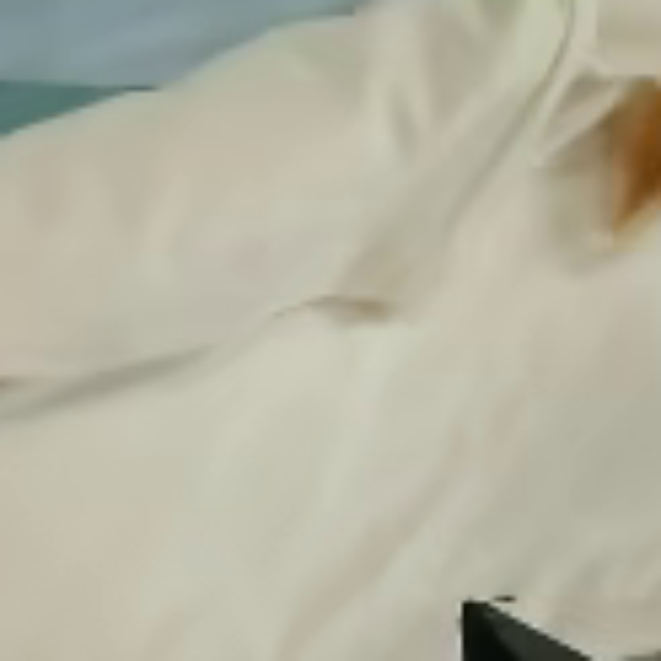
How far into the scene is point (104, 271), counting from the camera (centimeters)?
28.5
Camera-wise, point (239, 405) or point (454, 529), which is closer?
point (239, 405)
Which has the larger distance to the camera, point (529, 228) or point (115, 609)?
point (529, 228)
what's the real distance point (2, 400) to point (115, 609)
In centimeters, please.
7.0
distance camera point (357, 400)
In centimeters, please.
36.2
If I'm looking through this camera, how far away is point (2, 400) (centimeters)?
27.2
